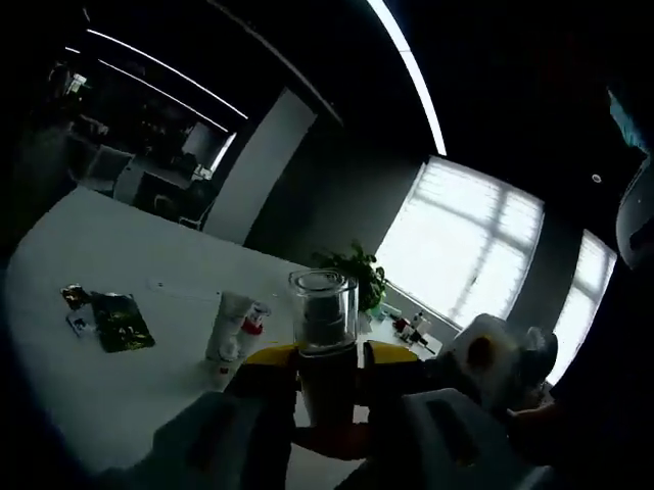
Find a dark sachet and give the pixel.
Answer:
[121, 321]

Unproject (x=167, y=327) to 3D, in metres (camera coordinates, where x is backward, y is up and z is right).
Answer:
(-0.336, -0.176, -0.349)

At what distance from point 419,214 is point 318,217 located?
1.50m

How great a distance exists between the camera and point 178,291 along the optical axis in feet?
1.55

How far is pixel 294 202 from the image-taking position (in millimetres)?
3627

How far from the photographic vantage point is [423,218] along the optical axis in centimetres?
248.3

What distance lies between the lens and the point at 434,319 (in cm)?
205.8

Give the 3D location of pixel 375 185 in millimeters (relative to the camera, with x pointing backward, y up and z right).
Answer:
(-2926, 836, 622)

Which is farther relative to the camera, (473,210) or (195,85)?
(195,85)

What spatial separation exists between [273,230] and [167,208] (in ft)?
6.82

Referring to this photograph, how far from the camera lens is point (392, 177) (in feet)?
9.21

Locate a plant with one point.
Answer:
(353, 271)

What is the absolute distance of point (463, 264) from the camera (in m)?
2.08

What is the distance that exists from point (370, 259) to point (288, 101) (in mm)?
2687

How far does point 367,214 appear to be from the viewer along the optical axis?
2.87 metres

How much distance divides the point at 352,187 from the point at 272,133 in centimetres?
141.3

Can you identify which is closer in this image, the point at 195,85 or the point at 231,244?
the point at 231,244

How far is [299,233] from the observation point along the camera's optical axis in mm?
3385

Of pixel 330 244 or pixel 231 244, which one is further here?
pixel 330 244
